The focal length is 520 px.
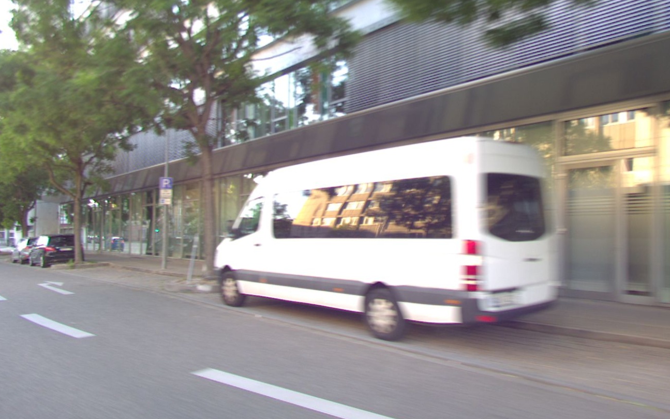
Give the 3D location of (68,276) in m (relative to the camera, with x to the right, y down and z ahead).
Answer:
(-9.98, 2.45, 19.72)

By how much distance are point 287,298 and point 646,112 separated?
751 cm

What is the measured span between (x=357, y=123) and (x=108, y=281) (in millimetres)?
9970

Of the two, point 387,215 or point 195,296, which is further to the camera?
point 195,296

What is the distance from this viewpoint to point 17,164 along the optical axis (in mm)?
20202

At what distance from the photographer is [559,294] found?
6.75m

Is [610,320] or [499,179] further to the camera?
[610,320]

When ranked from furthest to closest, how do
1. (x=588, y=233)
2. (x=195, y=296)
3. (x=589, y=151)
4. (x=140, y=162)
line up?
1. (x=140, y=162)
2. (x=195, y=296)
3. (x=589, y=151)
4. (x=588, y=233)

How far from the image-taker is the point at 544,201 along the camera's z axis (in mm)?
6475

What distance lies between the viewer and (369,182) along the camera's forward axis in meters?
7.21

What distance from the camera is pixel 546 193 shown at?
6591mm

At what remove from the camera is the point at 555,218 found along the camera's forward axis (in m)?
6.85

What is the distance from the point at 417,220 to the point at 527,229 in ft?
7.77

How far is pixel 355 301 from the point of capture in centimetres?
722

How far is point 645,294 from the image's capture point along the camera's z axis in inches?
369

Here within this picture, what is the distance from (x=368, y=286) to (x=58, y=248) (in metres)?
21.8

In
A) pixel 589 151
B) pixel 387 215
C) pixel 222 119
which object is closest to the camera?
pixel 387 215

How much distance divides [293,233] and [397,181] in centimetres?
276

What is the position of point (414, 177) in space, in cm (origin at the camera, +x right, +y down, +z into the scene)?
(102, -40, 656)

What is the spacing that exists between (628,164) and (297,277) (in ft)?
20.5

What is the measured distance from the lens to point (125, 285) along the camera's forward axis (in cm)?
1495

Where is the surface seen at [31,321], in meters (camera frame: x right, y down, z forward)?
(-5.22, 1.88, 9.07)
